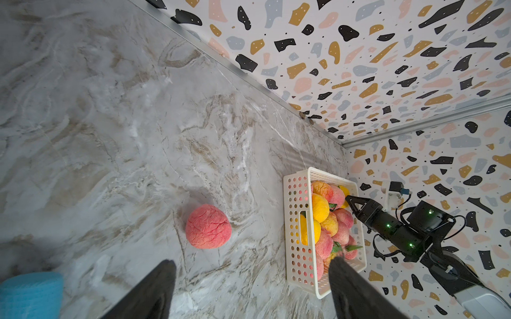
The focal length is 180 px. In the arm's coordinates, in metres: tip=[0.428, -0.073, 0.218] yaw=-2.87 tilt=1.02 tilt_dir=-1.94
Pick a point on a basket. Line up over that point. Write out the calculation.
Basket: pixel (300, 254)
Going straight down, the gripper lands at: (144, 241)
Offset right in the picture ≈ 0.292 m
Offset up in the picture ≈ -0.041 m
Picture right, in the arm's axes = (cos(yaw), sin(yaw)) = (cos(-2.87), sin(-2.87)) = (-0.963, -0.268)
Picture up, in the arm's axes = (-sin(yaw), cos(yaw)) = (0.268, -0.963)
Move = offset right × picture right + offset up × picture up = 0.292 × (-0.963, -0.268) + (-0.041) × (0.268, -0.963) = (-0.292, -0.039) m
Goal = tip + move = (0.428, -0.073) + (-0.292, -0.039) = (0.136, -0.112) m
Distance to move = √((-0.292)² + (-0.039)²) = 0.295 m
Lined up already (within 0.02 m)? 0.295 ≥ 0.02, so no
